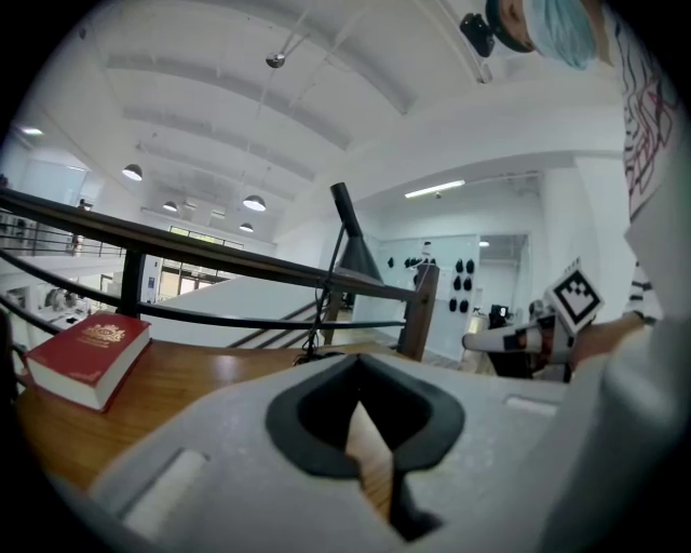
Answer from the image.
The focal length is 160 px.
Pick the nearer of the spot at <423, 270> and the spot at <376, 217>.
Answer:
spot at <423, 270>
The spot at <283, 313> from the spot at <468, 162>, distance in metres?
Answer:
2.58
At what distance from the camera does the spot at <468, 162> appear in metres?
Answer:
1.12
